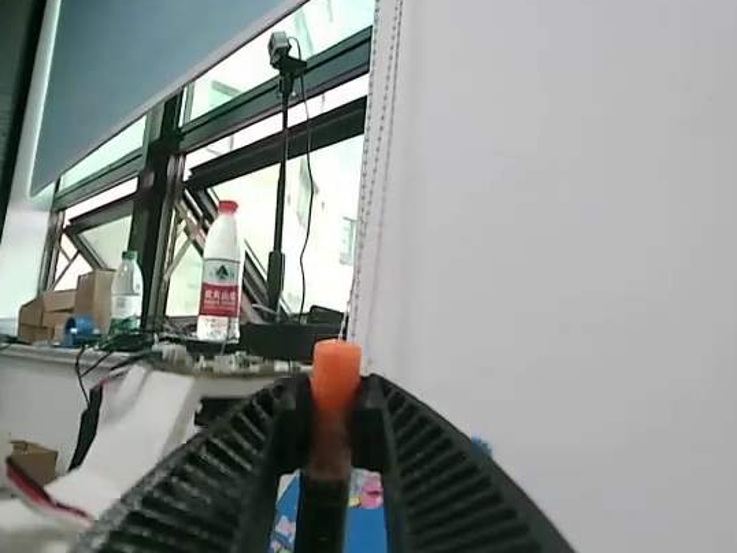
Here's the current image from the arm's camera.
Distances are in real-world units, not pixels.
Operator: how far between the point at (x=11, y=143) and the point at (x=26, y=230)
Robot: 33cm
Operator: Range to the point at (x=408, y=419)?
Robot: 12cm
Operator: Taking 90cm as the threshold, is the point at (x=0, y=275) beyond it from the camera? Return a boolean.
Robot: true
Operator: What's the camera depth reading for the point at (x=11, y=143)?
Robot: 217cm
